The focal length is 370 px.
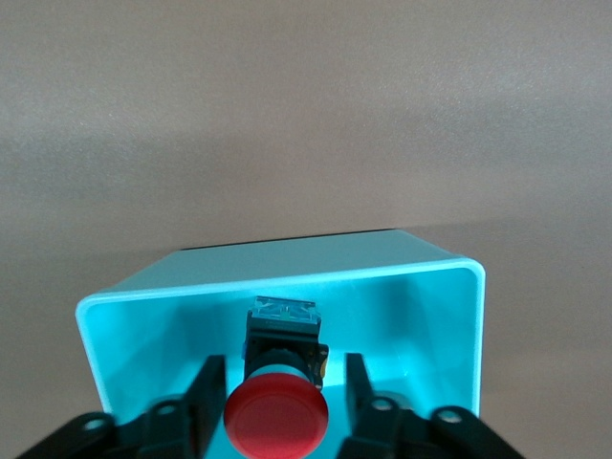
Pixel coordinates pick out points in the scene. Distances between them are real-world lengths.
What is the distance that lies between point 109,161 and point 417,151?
0.15 meters

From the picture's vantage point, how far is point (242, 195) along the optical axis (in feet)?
0.62

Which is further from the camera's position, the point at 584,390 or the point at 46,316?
the point at 584,390

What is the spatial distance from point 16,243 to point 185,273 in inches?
4.50

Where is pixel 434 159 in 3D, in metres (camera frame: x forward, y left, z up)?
(0.189, -0.064, 0.038)

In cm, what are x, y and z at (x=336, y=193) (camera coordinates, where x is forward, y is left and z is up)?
(19.2, -1.4, 2.1)

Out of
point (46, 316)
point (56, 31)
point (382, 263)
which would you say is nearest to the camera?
point (382, 263)

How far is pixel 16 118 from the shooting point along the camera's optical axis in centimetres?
17.6

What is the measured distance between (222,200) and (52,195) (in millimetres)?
86

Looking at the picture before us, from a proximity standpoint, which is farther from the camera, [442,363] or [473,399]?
[442,363]

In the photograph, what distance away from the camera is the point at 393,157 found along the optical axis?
0.19 meters

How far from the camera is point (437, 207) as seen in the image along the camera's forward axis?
0.643ft

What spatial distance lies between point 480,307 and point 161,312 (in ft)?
0.47

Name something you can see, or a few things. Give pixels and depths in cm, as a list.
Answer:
- red button [275,416]: 12.7 cm
- cyan bin [439,315]: 16.4 cm

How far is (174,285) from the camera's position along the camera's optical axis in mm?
130

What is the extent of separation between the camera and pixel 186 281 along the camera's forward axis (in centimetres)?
13.3

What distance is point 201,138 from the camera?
7.16 inches

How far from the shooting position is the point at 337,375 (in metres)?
0.22
